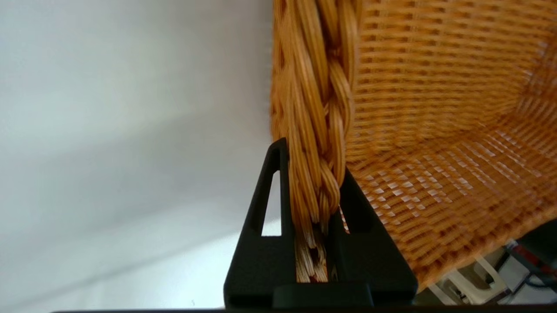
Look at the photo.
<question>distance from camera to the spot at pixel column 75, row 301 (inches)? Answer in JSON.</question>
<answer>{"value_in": 7.8}</answer>
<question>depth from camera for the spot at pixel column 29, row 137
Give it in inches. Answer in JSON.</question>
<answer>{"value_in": 5.3}</answer>
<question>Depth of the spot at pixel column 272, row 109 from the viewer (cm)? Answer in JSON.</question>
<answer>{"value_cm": 17.4}</answer>
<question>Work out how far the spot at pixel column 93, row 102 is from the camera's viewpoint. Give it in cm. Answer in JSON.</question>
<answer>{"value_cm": 13.7}</answer>
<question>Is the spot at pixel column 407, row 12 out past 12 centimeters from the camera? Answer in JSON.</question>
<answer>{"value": true}</answer>
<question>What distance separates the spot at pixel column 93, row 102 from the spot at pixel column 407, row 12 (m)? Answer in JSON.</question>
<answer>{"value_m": 0.177}</answer>
